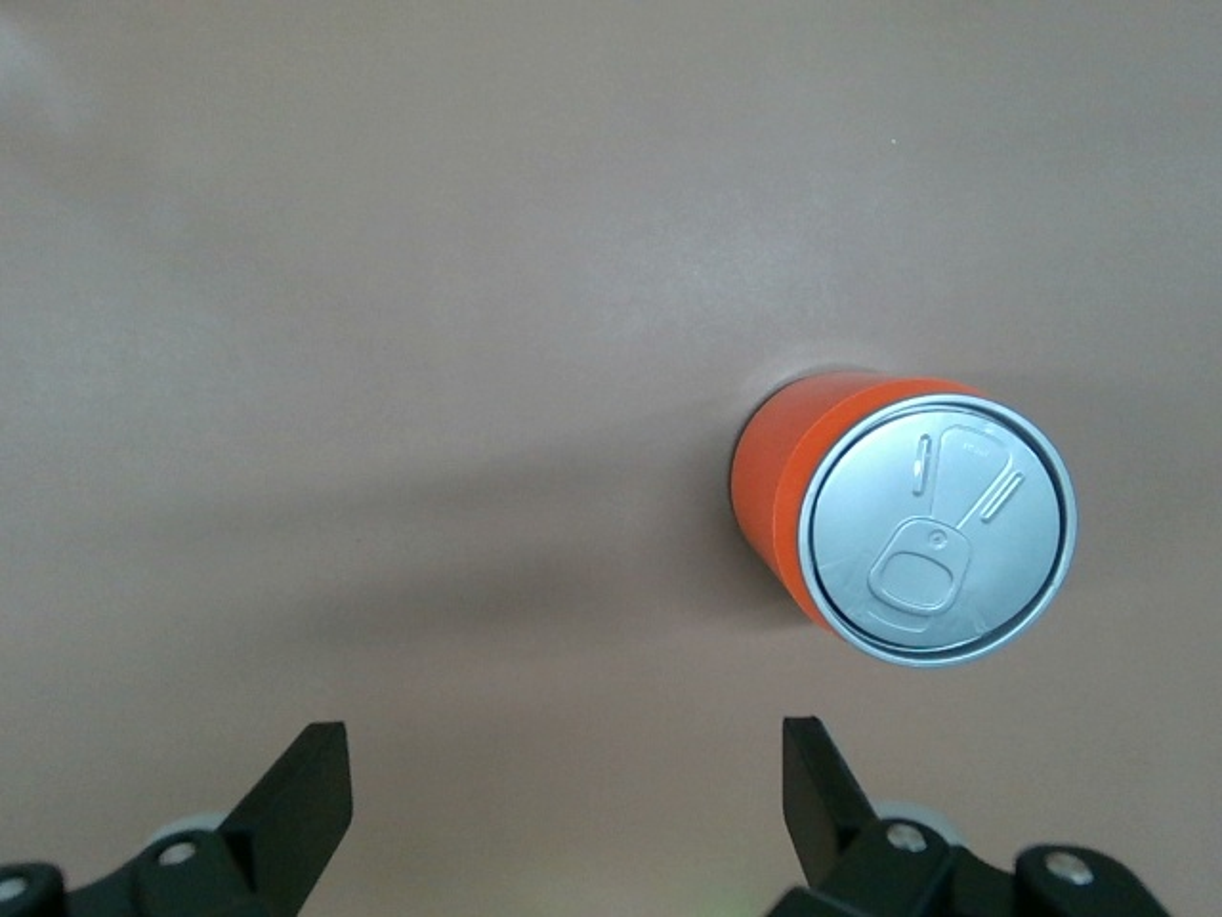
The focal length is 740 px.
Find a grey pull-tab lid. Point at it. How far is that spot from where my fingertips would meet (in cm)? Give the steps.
Where the fingertips would meet: at (567, 730), depth ≈ 16.4 cm
Grey pull-tab lid: at (940, 514), depth ≈ 43.4 cm
Forward = object depth - fingertip depth = 43.4 - 16.4 = 27.0 cm
Right of the fingertips ≈ 20.2 cm
Down from the fingertips ≈ -2.8 cm
Straight-line distance = √(forward² + right² + down²) = √(27.0² + 20.2² + (-2.8)²) = 33.8 cm
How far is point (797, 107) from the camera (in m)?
0.59
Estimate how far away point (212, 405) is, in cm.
62.8
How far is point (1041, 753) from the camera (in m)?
0.67
